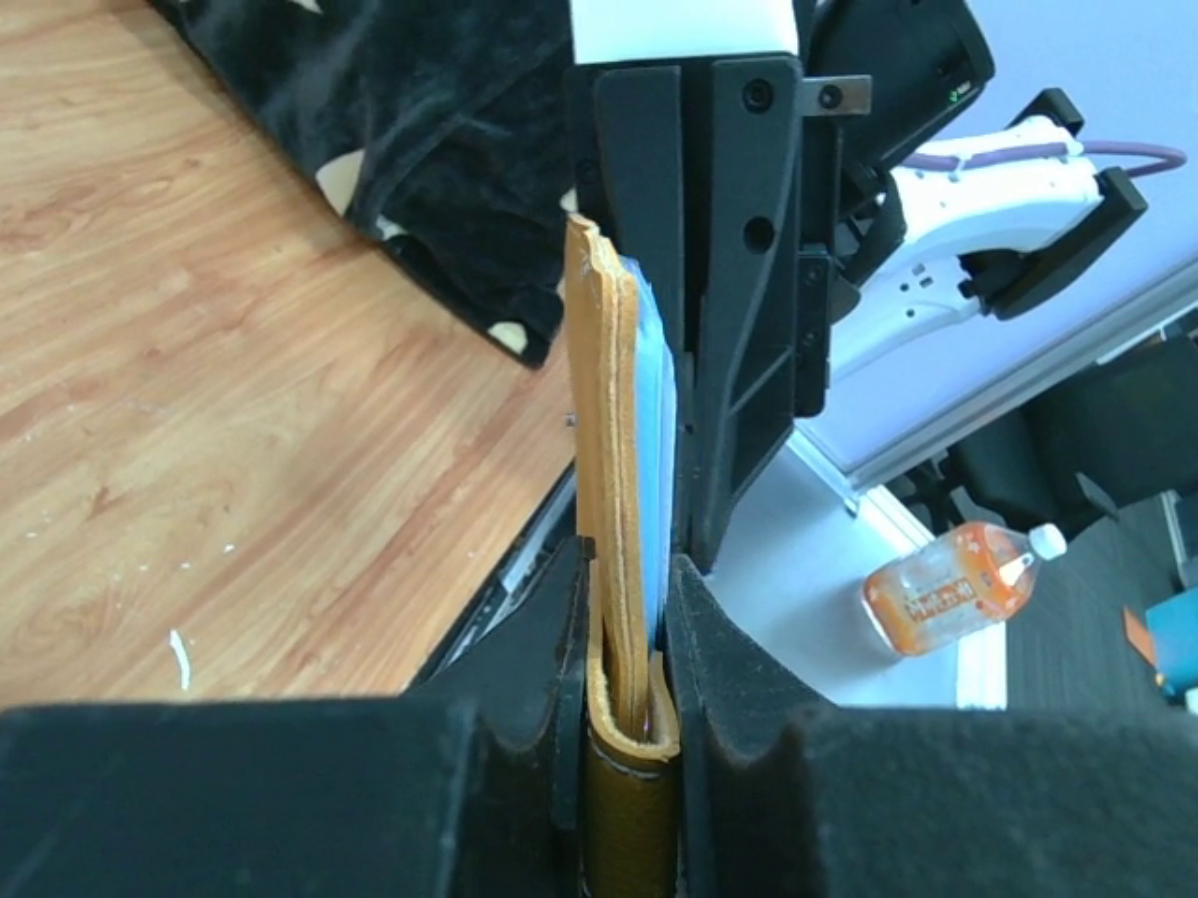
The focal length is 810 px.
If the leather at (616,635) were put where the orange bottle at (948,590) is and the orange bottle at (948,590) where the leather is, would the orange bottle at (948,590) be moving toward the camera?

Yes.

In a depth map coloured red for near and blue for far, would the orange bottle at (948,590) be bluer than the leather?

Yes.

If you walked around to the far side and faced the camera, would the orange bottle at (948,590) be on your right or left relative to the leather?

Left.

